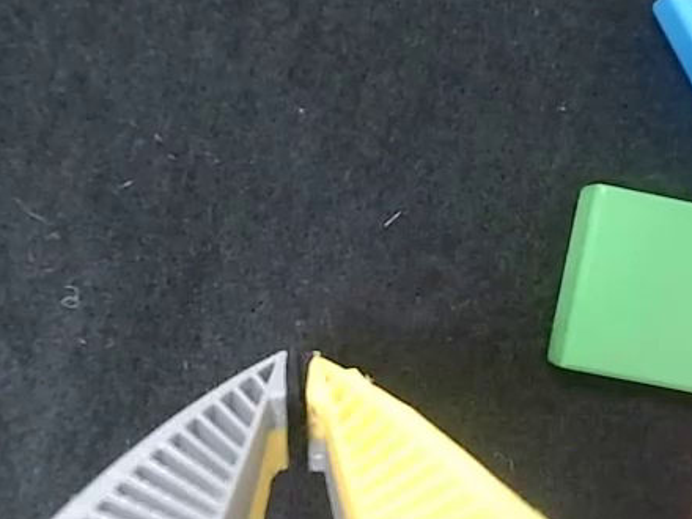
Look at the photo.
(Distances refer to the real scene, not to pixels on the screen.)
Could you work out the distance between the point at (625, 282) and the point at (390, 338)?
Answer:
46 millimeters
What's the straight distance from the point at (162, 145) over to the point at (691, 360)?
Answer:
110 millimeters
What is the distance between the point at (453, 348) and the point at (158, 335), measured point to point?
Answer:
59 millimeters
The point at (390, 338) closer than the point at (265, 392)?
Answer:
no
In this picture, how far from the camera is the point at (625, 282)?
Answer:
136 millimeters
